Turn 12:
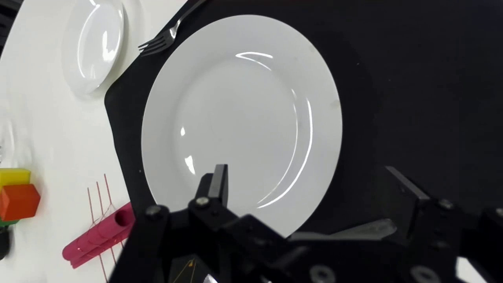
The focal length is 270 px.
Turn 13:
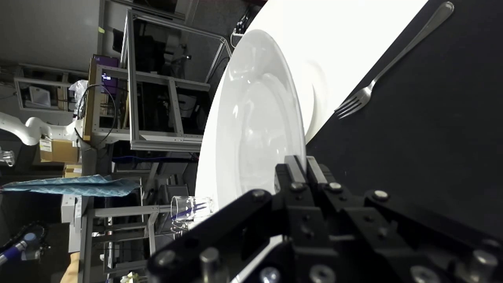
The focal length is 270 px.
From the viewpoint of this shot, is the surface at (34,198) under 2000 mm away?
no
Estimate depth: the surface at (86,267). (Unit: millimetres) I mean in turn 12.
433 mm
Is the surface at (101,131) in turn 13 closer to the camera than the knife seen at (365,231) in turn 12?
no
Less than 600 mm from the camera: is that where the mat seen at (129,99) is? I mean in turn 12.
yes
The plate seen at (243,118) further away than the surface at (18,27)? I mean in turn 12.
no
